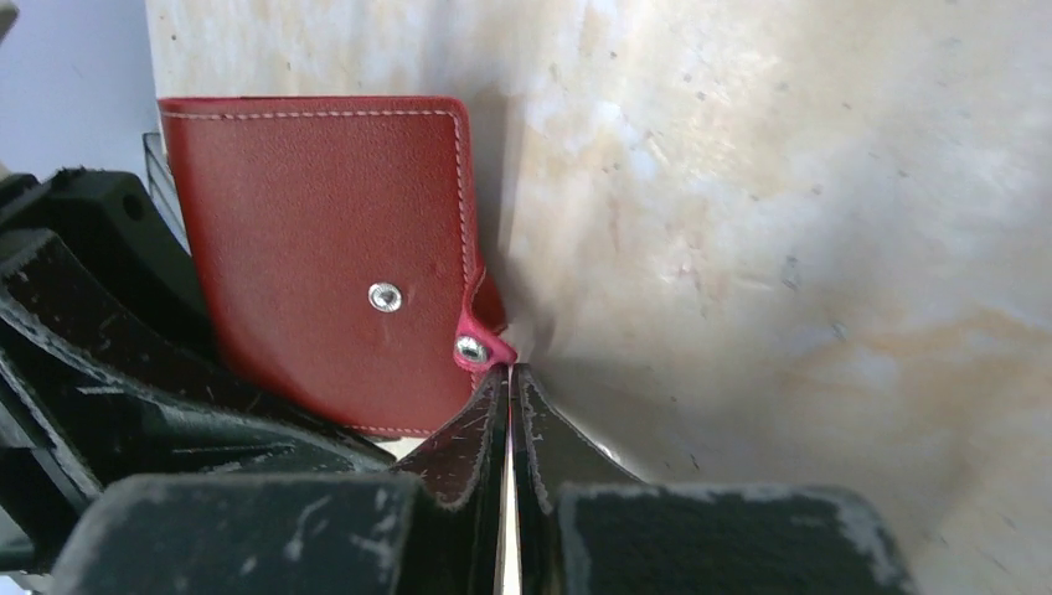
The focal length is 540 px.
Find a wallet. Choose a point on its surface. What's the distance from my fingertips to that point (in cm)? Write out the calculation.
Where the fingertips would meet: at (511, 375), depth ≈ 14.9 cm
Wallet: at (326, 189), depth ≈ 13.6 cm
Ahead = object depth - fingertip depth = 13.6 - 14.9 = -1.3 cm
Right of the fingertips ≈ -4.7 cm
Down from the fingertips ≈ -4.9 cm
Total distance = √(ahead² + right² + down²) = √((-1.3)² + (-4.7)² + (-4.9)²) = 6.9 cm
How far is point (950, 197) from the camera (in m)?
0.074
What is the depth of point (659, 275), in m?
0.113
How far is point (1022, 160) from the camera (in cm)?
6.8
